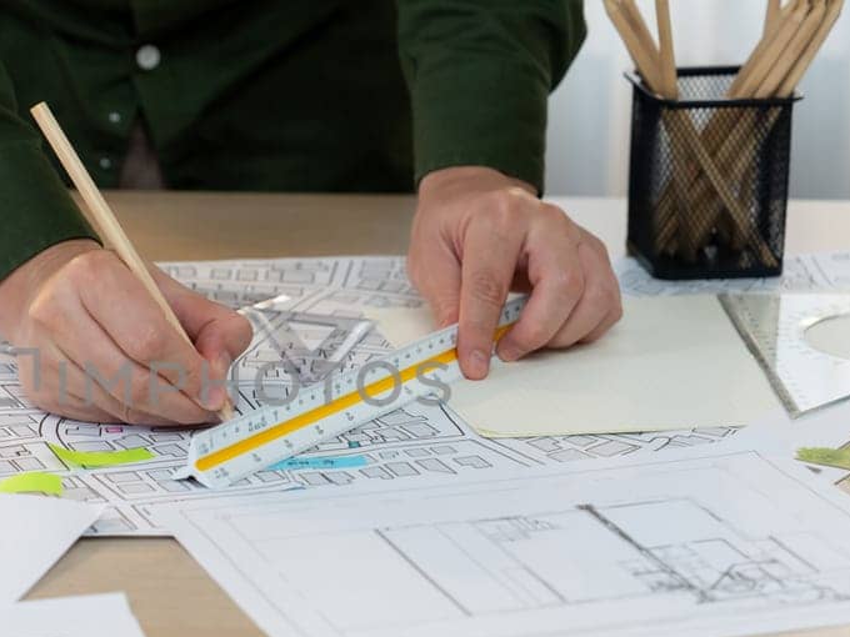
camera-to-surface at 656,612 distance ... 0.99 meters
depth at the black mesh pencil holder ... 1.39 meters
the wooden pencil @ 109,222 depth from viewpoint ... 1.18 meters
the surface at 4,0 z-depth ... 1.55 meters
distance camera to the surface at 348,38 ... 1.61 meters
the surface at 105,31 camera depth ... 1.57 meters
